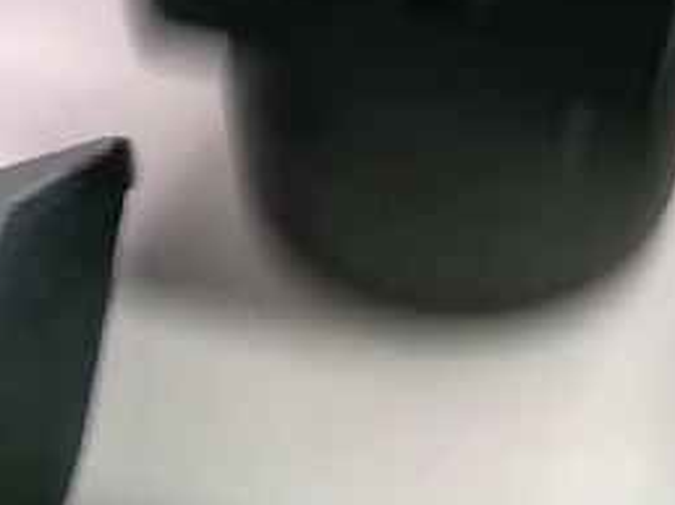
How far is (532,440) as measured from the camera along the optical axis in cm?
9.3

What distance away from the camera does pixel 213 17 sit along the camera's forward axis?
6.8 centimetres

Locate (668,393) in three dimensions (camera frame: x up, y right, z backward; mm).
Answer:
(-13, 30, -95)

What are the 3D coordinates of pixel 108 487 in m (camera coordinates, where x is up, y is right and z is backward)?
(-0.019, -0.019, -0.092)

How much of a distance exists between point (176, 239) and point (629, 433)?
4.8cm

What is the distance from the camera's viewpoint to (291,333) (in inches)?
3.97

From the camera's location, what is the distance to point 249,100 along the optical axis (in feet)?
0.279

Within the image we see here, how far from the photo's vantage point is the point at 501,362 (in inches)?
3.86

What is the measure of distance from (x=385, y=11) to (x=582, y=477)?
4.7 centimetres

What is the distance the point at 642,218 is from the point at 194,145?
4.8 cm

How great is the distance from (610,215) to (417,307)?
0.069 feet

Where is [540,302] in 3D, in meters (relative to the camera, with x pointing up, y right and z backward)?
(-0.005, 0.019, -0.100)

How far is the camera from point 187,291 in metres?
0.104

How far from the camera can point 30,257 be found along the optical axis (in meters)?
0.078

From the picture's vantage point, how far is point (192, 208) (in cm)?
10.9

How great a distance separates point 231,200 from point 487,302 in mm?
29

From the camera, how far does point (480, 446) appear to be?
0.307 feet
